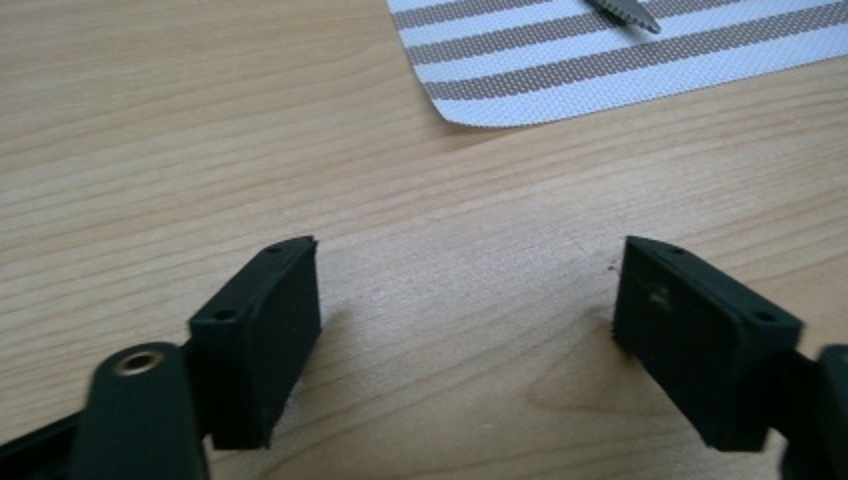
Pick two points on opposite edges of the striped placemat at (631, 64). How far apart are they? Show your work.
Actual size ≈ 13.2 cm
Edges: (413, 64), (799, 64)
Apparent size = 799 - 413 = 386 px
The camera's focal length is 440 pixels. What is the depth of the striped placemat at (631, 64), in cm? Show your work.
Distance from the camera = focal length · actual size / apparent size = 440 · 13.2 / 386 = 15.0 cm
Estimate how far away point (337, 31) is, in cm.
16.4
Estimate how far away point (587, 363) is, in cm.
10.2
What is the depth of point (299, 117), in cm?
14.3
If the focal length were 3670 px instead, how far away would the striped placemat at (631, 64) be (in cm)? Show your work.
Distance from the camera = focal length · actual size / apparent size = 3670 · 13.2 / 386 = 125.5 cm
